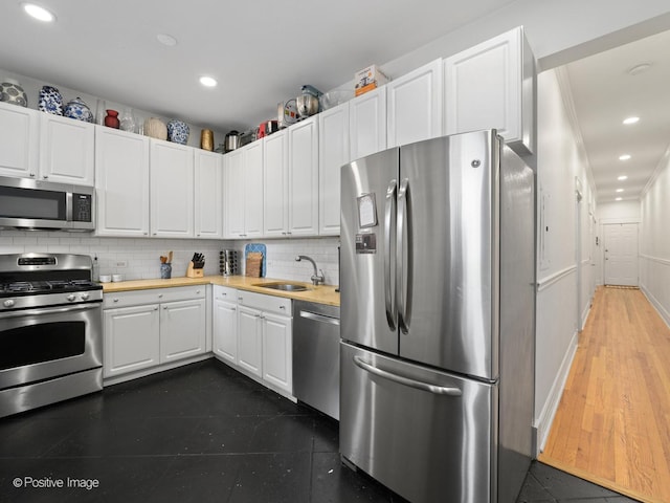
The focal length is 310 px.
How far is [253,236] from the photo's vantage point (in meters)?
3.51

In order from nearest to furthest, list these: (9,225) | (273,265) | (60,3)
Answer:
(60,3)
(9,225)
(273,265)

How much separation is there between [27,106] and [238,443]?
344 centimetres

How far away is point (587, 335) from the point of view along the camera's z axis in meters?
4.45

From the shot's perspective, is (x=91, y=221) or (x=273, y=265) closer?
(x=91, y=221)

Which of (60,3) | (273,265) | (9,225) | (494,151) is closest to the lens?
(494,151)

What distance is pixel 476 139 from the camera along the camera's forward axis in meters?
1.25

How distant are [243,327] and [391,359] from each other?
1.85 metres

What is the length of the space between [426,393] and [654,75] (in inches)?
139

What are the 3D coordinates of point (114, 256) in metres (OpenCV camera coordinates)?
(-2.35, 0.05, 3.32)

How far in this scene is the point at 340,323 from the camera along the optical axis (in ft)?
5.96

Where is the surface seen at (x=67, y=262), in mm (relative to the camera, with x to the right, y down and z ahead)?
(-2527, 104, 2943)

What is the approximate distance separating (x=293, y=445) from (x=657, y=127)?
5541 mm

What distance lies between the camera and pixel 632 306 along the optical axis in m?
6.41

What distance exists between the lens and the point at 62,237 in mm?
2988

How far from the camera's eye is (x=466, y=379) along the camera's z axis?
1284 millimetres

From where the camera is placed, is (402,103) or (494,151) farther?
(402,103)

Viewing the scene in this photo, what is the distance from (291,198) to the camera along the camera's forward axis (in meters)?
3.04

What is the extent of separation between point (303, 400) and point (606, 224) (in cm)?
1167

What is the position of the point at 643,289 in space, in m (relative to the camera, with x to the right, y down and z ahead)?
(8.17, 1.01, 8.26)

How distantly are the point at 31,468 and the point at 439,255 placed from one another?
8.27ft

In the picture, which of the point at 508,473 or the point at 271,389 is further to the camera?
the point at 271,389

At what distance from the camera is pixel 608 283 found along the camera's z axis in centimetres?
983
